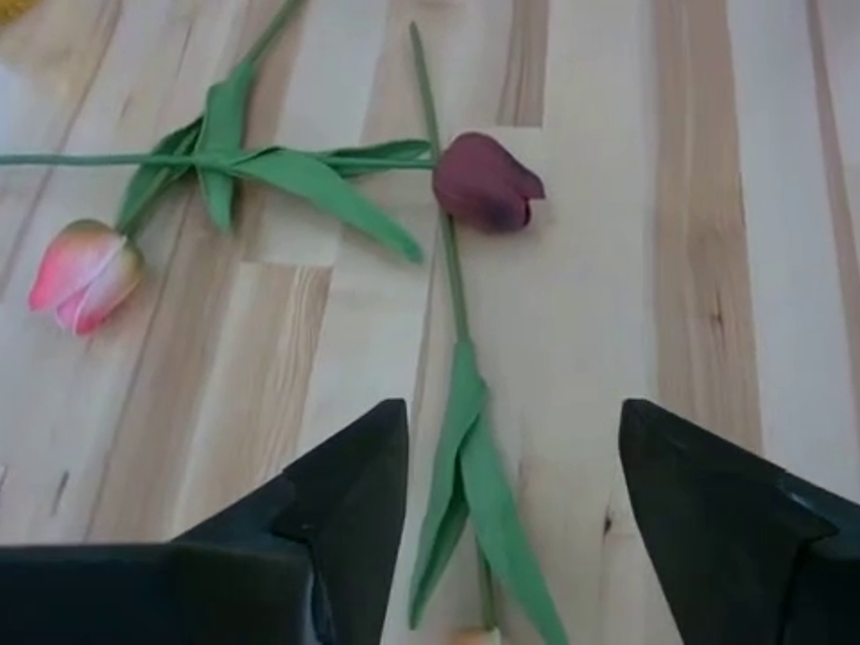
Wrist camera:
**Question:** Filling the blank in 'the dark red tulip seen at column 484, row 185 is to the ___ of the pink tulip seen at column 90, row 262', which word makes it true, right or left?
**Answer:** right

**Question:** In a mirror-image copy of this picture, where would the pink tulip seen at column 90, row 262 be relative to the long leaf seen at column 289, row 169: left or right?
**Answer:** right

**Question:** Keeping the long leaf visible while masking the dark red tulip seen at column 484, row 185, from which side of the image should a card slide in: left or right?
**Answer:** right

